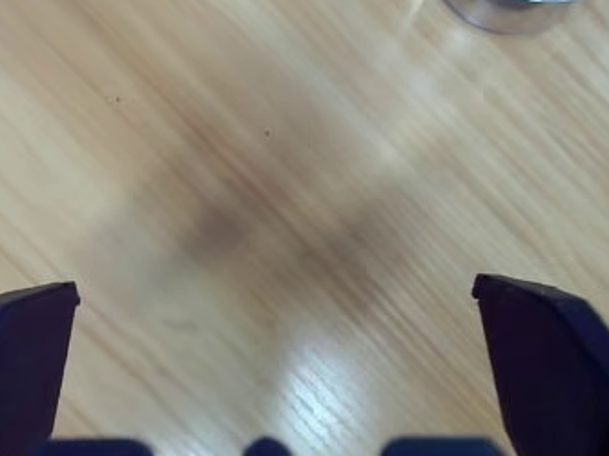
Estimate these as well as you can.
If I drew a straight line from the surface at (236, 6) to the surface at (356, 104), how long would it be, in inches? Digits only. 2.4
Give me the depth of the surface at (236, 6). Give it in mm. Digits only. 223
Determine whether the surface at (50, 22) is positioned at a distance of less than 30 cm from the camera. Yes
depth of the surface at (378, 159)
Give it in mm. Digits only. 223
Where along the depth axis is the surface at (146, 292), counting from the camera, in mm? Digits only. 208
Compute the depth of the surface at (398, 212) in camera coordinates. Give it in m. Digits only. 0.222
